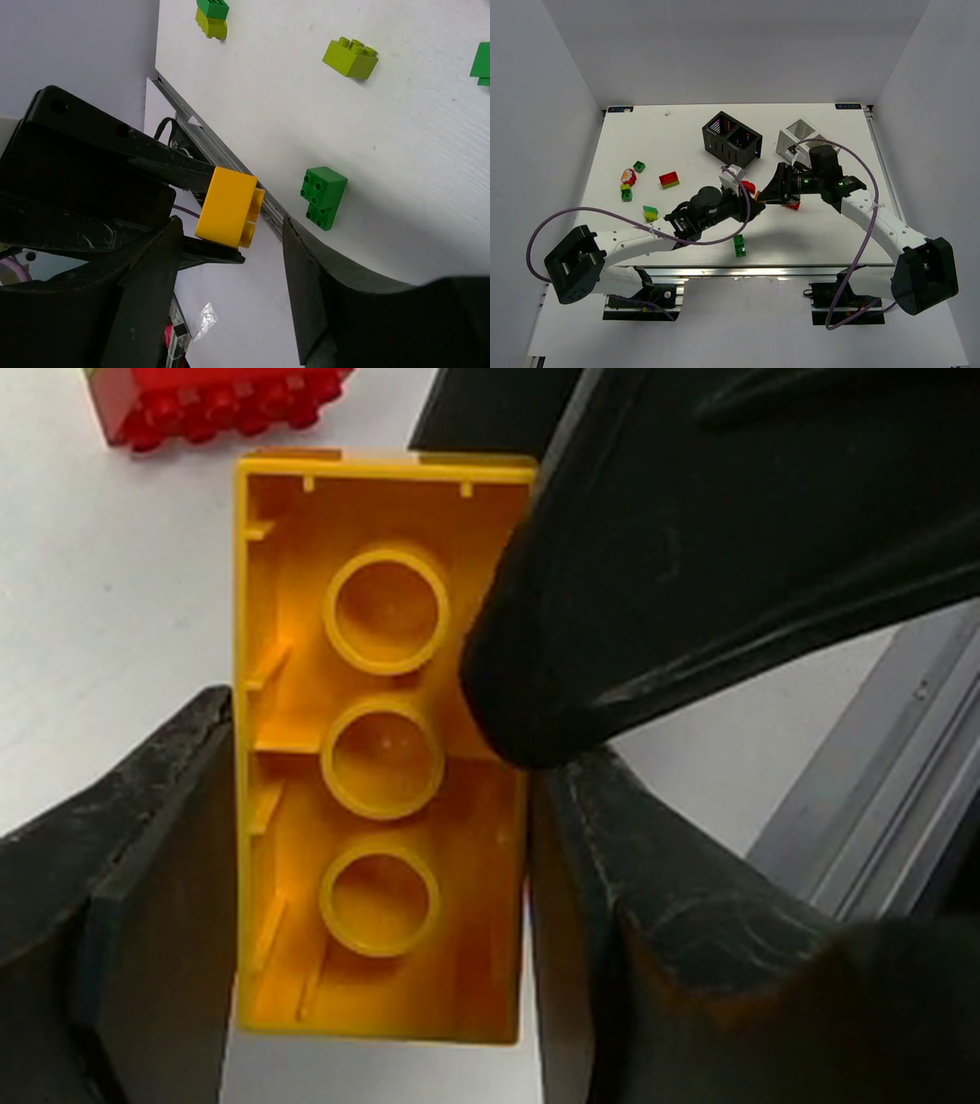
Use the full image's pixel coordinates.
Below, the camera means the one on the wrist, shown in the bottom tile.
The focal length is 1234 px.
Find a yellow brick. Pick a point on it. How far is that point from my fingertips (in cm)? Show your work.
Where the fingertips would meet: at (389, 721), depth ≈ 14.9 cm
Yellow brick: at (380, 824), depth ≈ 13.2 cm
Ahead = object depth − fingertip depth = 13.2 − 14.9 = -1.7 cm
Right of the fingertips ≈ 0.0 cm
Down from the fingertips ≈ 0.9 cm
Straight-line distance = √(ahead² + right² + down²) = √((-1.7)² + 0.0² + 0.9²) = 1.9 cm
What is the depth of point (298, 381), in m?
0.334
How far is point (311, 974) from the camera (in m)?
0.131
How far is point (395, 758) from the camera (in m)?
0.131
